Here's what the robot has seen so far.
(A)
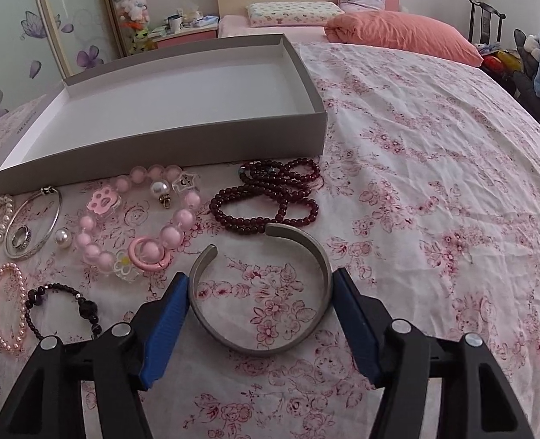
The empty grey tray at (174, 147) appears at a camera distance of 15.8 centimetres.
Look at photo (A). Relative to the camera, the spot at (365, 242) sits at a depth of 13.8 centimetres.
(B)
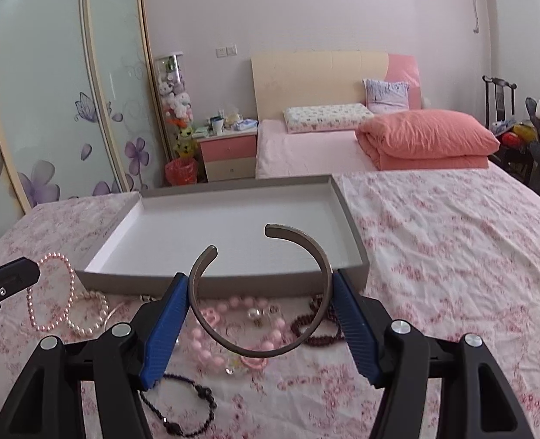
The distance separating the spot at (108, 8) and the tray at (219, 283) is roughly 203.7 centimetres.
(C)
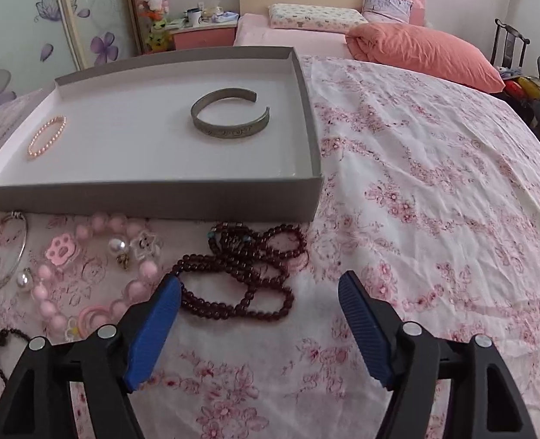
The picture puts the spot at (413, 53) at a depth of 77.4 centimetres.
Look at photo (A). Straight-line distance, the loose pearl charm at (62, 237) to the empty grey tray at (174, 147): 9.7 centimetres.
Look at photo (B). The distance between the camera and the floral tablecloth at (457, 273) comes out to 23.8 centimetres.
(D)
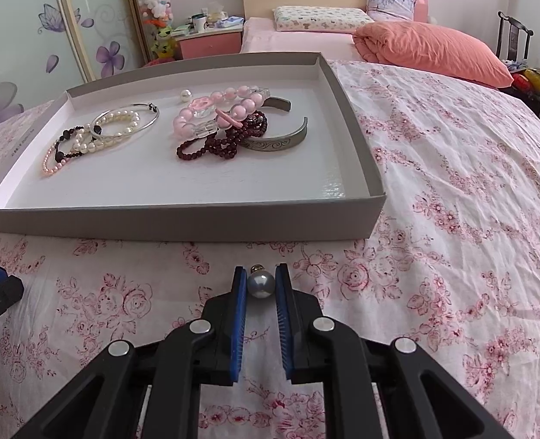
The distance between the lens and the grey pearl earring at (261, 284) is 11.6 centimetres.
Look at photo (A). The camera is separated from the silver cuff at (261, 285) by 12.6 centimetres.
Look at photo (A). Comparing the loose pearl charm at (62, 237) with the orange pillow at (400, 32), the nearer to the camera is the loose pearl charm.
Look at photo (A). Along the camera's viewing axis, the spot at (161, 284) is 12.7 centimetres out.
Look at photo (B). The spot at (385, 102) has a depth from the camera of 187.7 centimetres.
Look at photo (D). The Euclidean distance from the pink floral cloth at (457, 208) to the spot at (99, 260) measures 23.4 centimetres.
